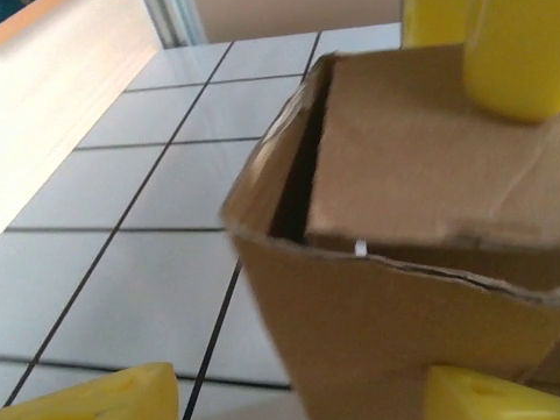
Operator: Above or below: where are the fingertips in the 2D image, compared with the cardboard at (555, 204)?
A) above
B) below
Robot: B
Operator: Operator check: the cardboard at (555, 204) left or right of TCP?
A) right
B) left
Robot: A
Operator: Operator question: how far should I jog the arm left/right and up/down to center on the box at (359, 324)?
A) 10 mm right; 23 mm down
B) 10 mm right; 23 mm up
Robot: B
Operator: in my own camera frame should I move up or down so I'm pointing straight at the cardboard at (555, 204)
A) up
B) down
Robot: A
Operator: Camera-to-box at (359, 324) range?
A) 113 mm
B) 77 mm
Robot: B
